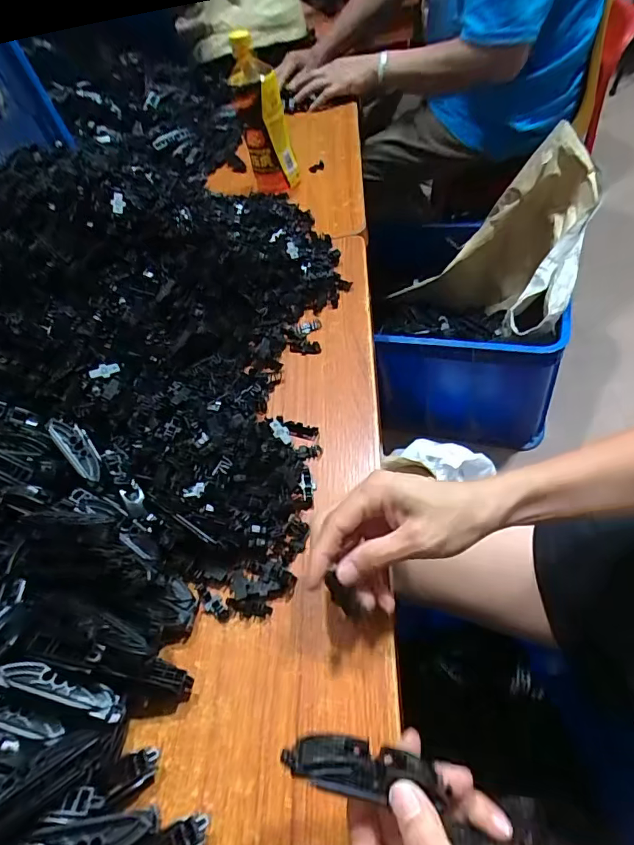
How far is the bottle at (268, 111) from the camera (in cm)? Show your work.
Edges: (239, 30), (281, 194)
Physical span: about 24.1 cm
Span in pixels = sqrt((281 - 239)^2 + (194 - 30)^2) = 169 px
Focal length: about 470 px
Distance from the camera = focal length * physical span / span in pixels = 470 * 24.1 / 169 = 67.0 cm
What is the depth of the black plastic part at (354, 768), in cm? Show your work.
Edges: (281, 751), (449, 793)
Physical span: about 8.1 cm
Span in pixels = sqrt((449 - 281)^2 + (793 - 751)^2) = 173 px
Distance from the camera = focal length * physical span / span in pixels = 470 * 8.1 / 173 = 22.0 cm
